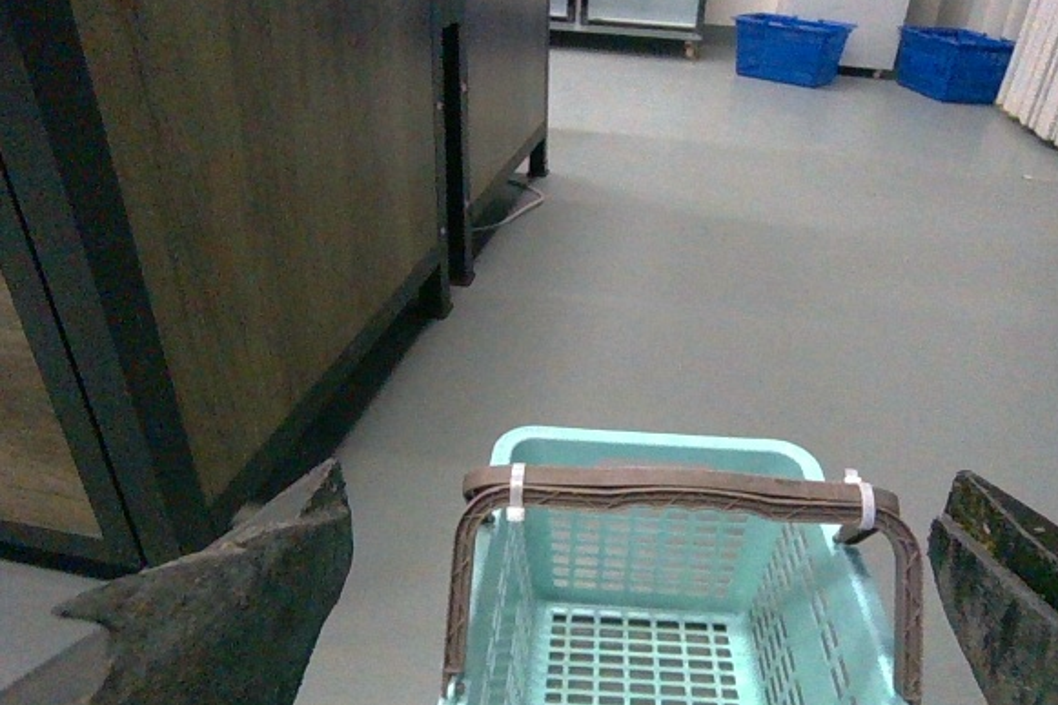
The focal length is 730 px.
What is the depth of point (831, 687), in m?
0.510
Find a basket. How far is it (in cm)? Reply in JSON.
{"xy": [638, 623], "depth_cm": 69.5}
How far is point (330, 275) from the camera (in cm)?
82.5
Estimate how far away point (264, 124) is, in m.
0.662
